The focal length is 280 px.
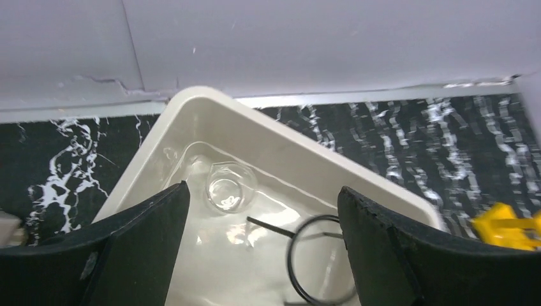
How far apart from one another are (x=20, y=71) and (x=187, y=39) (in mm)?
180

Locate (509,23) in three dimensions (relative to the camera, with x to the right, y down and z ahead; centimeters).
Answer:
(34.2, -18.5, 38.2)

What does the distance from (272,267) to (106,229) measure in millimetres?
305

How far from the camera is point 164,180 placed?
31.1cm

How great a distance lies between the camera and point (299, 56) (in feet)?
1.187

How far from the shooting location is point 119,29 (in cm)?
26.0

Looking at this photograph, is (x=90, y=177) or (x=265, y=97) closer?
(x=90, y=177)

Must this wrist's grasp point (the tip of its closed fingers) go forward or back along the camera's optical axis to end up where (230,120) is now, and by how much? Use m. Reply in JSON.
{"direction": "forward", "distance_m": 0.116}

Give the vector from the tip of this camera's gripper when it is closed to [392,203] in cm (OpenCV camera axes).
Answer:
(13.2, 3.1, 13.1)

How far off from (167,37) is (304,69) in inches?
7.61

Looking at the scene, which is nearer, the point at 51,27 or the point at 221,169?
the point at 51,27

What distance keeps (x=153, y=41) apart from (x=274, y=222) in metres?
0.262

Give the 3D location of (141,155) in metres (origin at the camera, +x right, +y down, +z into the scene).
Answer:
(-0.099, 0.000, 0.220)

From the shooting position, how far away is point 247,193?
37.6 centimetres

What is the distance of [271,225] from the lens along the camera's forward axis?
0.372 m

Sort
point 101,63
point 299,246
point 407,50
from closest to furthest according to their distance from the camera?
1. point 101,63
2. point 299,246
3. point 407,50

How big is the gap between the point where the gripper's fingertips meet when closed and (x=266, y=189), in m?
0.231

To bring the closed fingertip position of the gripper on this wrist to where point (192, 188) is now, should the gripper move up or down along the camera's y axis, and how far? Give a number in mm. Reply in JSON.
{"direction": "down", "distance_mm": 25}

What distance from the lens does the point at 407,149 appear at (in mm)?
471

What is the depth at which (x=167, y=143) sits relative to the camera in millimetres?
251

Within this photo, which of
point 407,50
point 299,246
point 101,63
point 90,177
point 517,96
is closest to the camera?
point 101,63

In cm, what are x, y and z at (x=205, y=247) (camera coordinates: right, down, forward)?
(-7.5, 11.5, 34.3)

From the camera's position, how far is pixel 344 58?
0.388 meters

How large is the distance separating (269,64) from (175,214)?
0.933 ft

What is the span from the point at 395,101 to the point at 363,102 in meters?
0.068

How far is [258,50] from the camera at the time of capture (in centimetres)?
33.5

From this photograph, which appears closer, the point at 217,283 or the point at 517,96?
the point at 217,283
